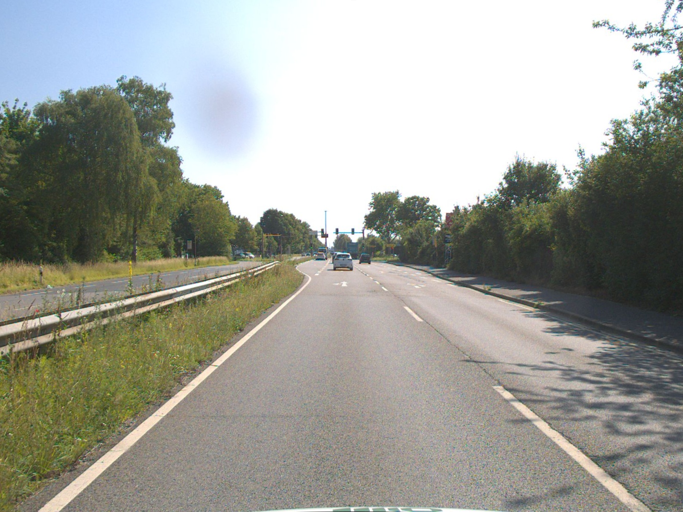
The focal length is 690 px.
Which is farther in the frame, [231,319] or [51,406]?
[231,319]

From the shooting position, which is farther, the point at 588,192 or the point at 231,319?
the point at 588,192

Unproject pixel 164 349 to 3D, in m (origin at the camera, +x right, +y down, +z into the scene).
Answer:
(-2.41, 1.22, 9.45)

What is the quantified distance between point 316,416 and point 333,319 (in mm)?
9663

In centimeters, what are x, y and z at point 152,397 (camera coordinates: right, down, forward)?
(-177, 126, 647)

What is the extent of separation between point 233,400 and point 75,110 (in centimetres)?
5189

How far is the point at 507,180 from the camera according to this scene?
40.9 m

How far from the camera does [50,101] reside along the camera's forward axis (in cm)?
5330

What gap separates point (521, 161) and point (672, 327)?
88.2 ft

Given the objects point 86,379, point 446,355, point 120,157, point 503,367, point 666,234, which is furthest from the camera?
point 120,157

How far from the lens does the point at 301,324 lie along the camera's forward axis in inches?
590

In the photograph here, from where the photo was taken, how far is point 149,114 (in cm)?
6968

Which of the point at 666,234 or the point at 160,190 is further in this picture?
the point at 160,190

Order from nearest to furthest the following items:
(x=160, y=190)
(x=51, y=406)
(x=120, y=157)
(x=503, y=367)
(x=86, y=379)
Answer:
(x=51, y=406), (x=86, y=379), (x=503, y=367), (x=120, y=157), (x=160, y=190)

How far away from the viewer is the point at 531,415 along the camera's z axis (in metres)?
6.63

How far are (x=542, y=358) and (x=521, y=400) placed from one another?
3.56 m

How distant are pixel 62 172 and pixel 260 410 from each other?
51.4 meters

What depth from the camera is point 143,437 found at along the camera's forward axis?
5824mm

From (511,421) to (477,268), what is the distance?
43.8 meters

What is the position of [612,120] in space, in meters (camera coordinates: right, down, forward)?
(7.49, -3.59, 18.94)

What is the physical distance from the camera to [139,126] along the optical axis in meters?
67.3

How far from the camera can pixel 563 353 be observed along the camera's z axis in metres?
11.2

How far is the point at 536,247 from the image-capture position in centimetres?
3181
